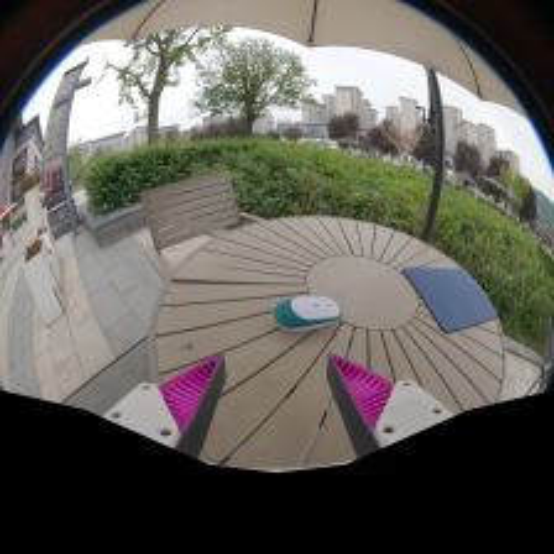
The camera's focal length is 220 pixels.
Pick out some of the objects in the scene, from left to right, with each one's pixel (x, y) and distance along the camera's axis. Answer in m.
1. wooden bench: [174, 213]; 0.875 m
2. teal and white mouse: [298, 312]; 0.300 m

